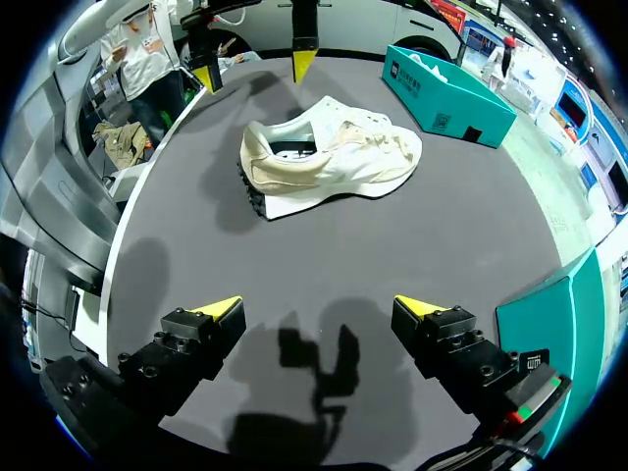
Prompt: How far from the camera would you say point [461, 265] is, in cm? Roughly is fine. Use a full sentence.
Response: Seen from the camera, point [461, 265] lies at a depth of 25 cm.

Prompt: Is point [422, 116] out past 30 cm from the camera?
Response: yes

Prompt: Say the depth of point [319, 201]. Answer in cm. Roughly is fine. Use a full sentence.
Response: The camera is separated from point [319, 201] by 28 cm.

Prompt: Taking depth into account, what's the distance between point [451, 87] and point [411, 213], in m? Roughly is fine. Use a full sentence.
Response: The direct distance between point [451, 87] and point [411, 213] works out to 0.30 m.

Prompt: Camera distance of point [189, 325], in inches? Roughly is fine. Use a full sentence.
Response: Point [189, 325] is at a depth of 2 in.

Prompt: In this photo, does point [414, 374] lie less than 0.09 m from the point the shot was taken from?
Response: no

